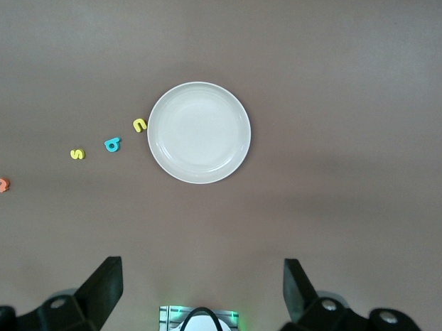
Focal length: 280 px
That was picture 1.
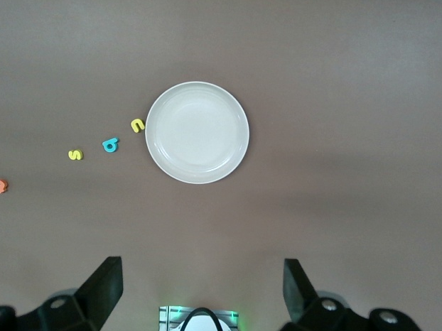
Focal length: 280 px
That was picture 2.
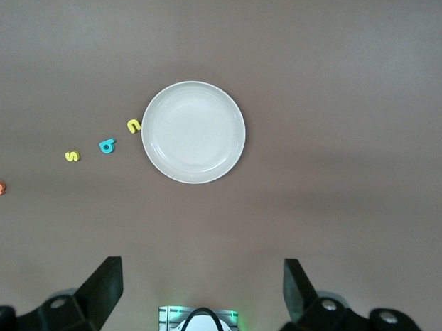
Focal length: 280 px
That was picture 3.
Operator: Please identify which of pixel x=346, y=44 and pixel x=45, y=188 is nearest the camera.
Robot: Pixel x=346, y=44.
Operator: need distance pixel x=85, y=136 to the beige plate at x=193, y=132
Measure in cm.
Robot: 22.1 cm.
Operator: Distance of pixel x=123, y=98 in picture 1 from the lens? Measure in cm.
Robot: 53.6 cm.
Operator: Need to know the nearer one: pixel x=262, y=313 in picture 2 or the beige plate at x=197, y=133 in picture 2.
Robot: The beige plate at x=197, y=133 in picture 2.
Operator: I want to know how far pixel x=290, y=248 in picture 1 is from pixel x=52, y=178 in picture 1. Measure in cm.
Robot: 54.7 cm.
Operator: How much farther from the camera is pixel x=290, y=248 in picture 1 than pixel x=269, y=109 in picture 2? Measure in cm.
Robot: 9.3 cm.
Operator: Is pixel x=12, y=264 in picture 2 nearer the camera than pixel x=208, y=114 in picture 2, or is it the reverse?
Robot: Pixel x=208, y=114 in picture 2.
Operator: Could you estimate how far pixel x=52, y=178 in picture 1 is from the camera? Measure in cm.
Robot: 58.7 cm.
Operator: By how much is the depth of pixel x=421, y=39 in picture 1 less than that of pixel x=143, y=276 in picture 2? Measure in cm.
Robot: 15.8 cm.
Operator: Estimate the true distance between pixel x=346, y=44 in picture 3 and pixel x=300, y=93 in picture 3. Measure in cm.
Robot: 11.9 cm.
